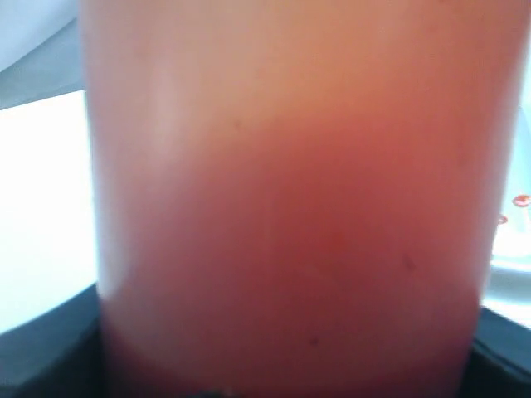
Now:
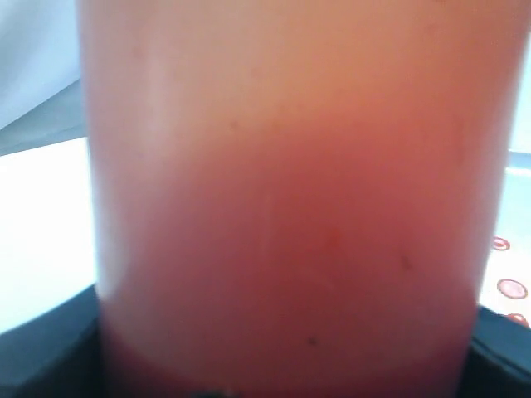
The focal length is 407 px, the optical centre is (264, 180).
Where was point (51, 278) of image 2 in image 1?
[22, 236]
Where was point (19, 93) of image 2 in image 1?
out of view
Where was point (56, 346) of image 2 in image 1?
on the gripper
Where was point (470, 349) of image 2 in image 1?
on the gripper
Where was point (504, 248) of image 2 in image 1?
hidden
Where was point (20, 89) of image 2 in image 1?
out of view
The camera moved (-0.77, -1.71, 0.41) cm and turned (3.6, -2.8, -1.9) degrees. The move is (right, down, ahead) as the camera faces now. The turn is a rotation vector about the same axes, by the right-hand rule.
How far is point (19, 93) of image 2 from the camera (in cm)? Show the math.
In image 1: out of view, so can't triangulate
Depth by eye ~ 86.4 cm
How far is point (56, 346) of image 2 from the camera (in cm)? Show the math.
In image 1: it moves with the camera, so can't triangulate
Depth by eye ~ 6.6 cm
